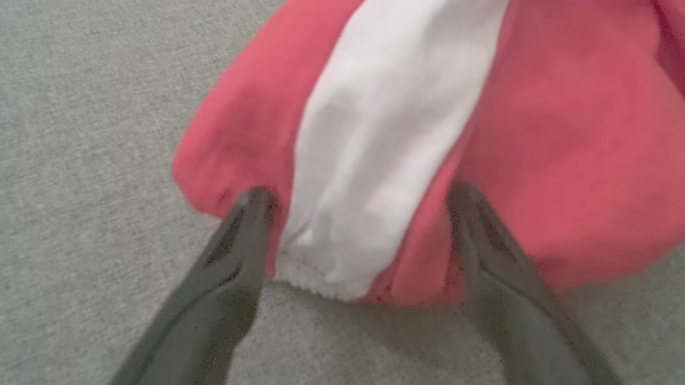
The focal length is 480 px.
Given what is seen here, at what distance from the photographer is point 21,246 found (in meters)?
0.124

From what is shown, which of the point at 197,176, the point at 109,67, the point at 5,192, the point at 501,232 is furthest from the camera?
the point at 109,67

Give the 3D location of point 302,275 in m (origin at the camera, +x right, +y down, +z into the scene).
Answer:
(-0.009, 0.019, 0.113)

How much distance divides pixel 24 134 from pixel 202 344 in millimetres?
115

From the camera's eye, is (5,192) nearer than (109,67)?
Yes

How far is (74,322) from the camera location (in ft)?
0.377

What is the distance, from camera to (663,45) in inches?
4.85

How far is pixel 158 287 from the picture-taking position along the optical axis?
0.122 m

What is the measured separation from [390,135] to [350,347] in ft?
0.189

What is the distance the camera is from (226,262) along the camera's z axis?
8.4 centimetres

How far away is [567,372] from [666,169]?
57 millimetres

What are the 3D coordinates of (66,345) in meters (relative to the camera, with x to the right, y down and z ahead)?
(-0.063, 0.035, 0.112)

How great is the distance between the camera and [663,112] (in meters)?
0.100

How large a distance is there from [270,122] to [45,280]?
7.2 centimetres

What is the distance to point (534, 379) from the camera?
7.0 cm

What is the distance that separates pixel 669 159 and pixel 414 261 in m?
0.059

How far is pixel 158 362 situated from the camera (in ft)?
0.222

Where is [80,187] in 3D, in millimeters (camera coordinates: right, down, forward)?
(-75, -1, 137)

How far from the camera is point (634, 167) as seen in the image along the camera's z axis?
0.319ft

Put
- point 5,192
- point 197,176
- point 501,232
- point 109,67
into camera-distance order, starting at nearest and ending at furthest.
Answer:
1. point 501,232
2. point 197,176
3. point 5,192
4. point 109,67

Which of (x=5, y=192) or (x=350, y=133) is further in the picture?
(x=5, y=192)

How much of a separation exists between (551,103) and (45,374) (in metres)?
0.129

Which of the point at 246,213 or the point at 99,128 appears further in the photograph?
the point at 99,128
